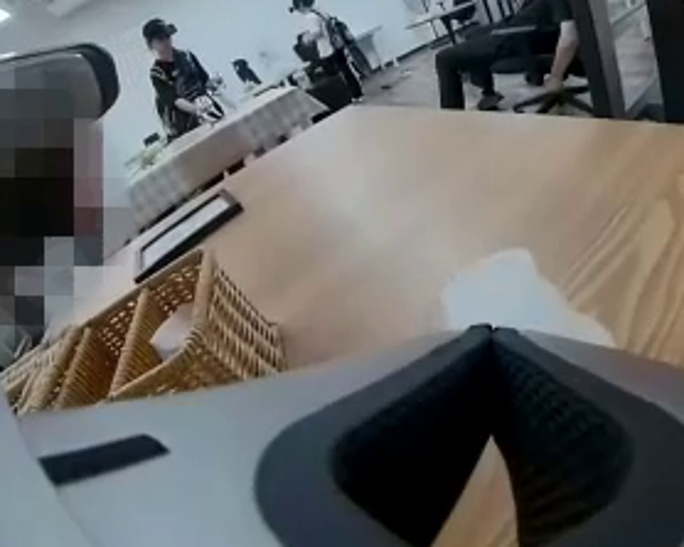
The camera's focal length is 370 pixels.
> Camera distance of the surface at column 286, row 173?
0.72m
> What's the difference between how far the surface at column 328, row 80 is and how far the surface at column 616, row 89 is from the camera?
3.60m
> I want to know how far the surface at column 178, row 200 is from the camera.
2.15m
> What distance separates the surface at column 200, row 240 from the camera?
0.66m
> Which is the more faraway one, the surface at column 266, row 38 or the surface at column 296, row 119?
The surface at column 266, row 38
